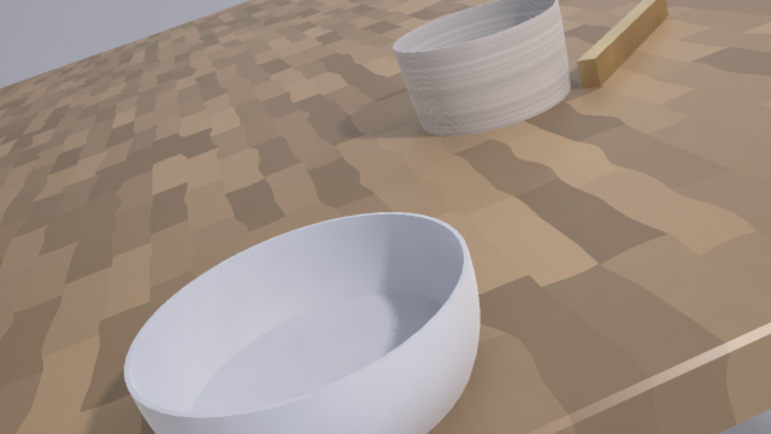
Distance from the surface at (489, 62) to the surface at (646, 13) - 6.1 in
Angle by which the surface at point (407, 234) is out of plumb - 3 deg
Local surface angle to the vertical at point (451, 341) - 4 deg
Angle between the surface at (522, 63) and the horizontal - 87 deg
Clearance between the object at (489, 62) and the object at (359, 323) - 6.5 in
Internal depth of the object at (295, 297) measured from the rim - 1.3 in
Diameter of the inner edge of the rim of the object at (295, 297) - 4.4 in
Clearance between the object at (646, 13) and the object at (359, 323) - 8.7 in
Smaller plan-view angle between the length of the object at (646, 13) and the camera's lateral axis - 55 deg
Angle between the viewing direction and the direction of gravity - 68 deg
